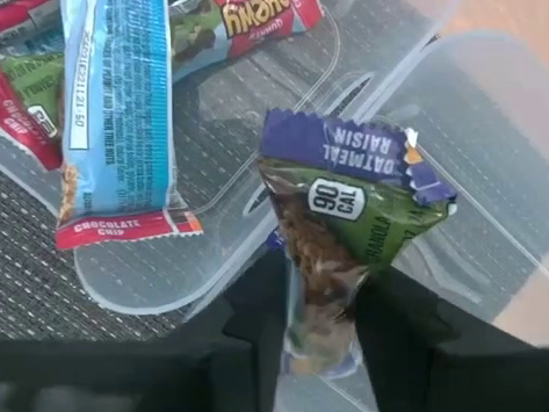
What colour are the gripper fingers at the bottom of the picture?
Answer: The gripper fingers are black.
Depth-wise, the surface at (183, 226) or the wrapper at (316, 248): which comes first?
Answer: The wrapper at (316, 248)
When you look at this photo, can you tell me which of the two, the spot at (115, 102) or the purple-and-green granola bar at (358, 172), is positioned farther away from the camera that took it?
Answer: The spot at (115, 102)
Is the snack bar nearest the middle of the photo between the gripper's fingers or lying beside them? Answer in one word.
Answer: Between
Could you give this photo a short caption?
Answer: Gripper holding a snack bar above clear plastic containers
